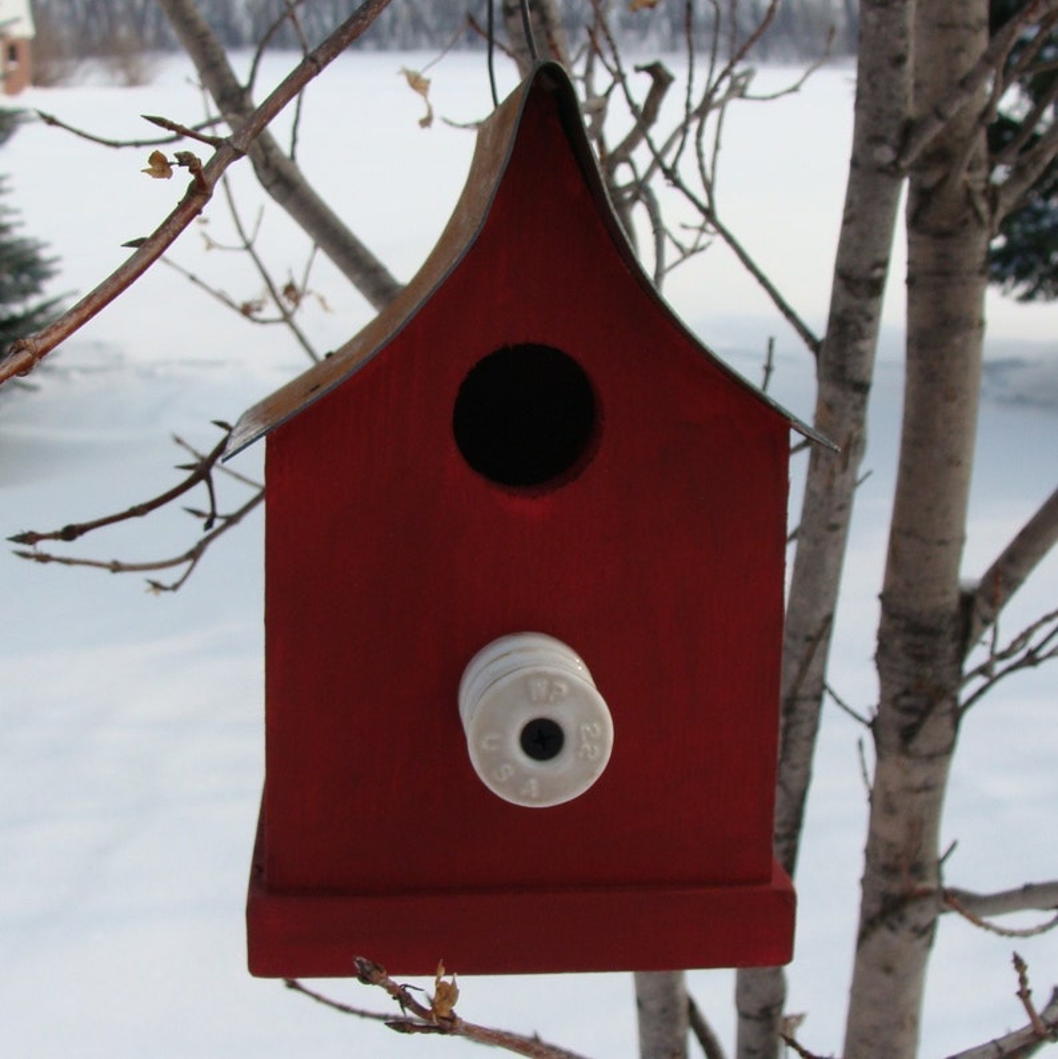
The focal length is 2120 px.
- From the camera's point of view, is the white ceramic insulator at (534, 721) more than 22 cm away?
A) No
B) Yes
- B)
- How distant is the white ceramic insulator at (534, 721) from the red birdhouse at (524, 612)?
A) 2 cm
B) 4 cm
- B)
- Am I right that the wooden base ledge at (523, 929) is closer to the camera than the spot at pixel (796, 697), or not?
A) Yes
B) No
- A)
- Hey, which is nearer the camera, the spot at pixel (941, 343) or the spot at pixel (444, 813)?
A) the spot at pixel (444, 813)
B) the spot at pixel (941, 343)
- A)
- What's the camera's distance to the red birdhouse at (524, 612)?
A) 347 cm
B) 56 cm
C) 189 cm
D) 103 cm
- B)
